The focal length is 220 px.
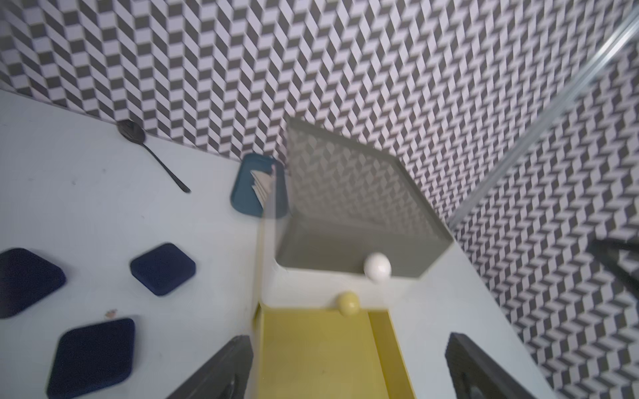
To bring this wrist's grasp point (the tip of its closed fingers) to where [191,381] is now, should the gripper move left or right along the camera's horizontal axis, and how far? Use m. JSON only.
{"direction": "left", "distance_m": 0.043}

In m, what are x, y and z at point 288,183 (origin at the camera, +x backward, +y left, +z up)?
(-0.232, 0.052, 0.029)

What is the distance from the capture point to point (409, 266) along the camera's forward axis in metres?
0.291

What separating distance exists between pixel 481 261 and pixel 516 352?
31.3 cm

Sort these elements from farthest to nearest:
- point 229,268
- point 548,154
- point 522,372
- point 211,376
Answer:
point 548,154, point 522,372, point 229,268, point 211,376

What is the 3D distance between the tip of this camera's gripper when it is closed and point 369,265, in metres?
0.151

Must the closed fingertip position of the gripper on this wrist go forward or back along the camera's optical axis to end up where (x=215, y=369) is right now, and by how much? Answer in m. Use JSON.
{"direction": "back", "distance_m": 0.026}

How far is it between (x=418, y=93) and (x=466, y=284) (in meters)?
0.496

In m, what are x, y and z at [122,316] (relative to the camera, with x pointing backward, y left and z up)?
(-0.264, 0.257, -0.113)

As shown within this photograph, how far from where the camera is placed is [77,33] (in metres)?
0.387

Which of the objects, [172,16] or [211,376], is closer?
[211,376]

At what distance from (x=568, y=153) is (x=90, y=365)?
100.1cm

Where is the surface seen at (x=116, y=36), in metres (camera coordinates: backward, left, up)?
(-0.399, 0.395, 0.296)

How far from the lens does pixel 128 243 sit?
0.319 m

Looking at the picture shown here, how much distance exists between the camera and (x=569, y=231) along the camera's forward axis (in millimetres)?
580

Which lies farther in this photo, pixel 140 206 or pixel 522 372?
pixel 522 372

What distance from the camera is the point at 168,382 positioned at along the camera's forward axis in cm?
24.3

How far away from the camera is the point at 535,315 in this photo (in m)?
0.613

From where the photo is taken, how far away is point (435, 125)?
0.638m

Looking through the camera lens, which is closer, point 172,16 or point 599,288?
point 172,16

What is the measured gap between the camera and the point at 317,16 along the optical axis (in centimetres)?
43.9

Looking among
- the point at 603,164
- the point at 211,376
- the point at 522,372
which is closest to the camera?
the point at 211,376

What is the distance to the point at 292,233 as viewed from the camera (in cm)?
20.7

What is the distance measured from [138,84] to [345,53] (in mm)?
426

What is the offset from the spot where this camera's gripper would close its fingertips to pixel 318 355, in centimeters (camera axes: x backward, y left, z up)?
(-22.9, 3.1, -14.1)

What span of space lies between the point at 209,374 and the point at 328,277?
20.1cm

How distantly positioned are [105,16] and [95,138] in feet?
0.634
